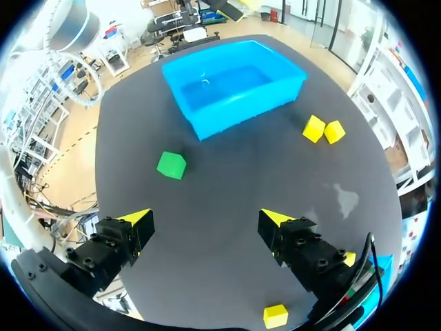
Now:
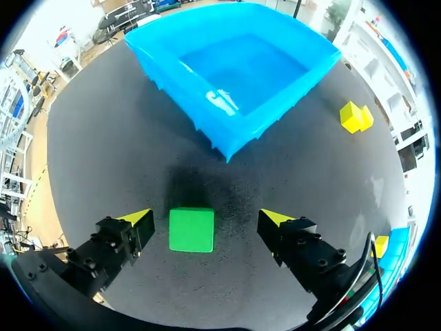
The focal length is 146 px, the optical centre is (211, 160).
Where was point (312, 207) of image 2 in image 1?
[249, 179]
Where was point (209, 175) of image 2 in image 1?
[191, 146]
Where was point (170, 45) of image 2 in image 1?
[191, 74]
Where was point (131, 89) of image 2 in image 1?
[165, 98]
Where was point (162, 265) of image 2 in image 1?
[152, 189]
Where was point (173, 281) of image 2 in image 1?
[154, 201]
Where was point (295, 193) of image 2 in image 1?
[237, 166]
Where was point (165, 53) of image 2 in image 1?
[177, 86]
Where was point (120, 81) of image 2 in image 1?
[160, 90]
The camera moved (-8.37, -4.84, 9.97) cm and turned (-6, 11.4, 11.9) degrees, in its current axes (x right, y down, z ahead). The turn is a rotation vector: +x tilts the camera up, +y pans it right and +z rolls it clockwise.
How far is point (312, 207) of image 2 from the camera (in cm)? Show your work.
In image 1: (249, 179)
Lens distortion: too large to triangulate
Depth by eye ~ 11.2 cm
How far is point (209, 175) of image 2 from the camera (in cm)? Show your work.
In image 1: (191, 146)
Lens distortion: small
Corrected for the turn = (191, 146) rotated by (6, -11.4, -11.9) degrees = (155, 137)
Parallax in x = 155 - 209 = -54 px
Pixels from centre = 155 - 211 = -56 px
Depth = (focal length * move right - pixels from centre * move ahead) / parallax = (146 * (-8.37) - (-56) * 9.97) / (-54) = (-1222.02 - (-558.32)) / (-54) = -663.7 / (-54) = 12.3 cm
